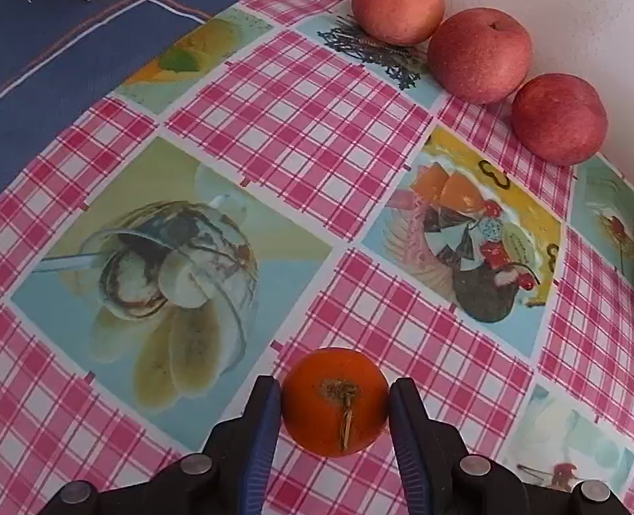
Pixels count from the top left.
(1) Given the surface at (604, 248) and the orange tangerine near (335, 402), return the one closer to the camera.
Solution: the orange tangerine near (335, 402)
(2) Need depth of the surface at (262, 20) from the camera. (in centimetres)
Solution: ~25.8 centimetres
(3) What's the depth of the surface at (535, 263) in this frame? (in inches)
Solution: ~8.9 inches
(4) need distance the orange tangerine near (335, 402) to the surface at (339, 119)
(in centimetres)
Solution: ~17.0 centimetres
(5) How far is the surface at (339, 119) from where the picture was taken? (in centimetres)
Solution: ~23.2 centimetres
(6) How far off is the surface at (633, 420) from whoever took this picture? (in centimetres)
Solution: ~19.6 centimetres
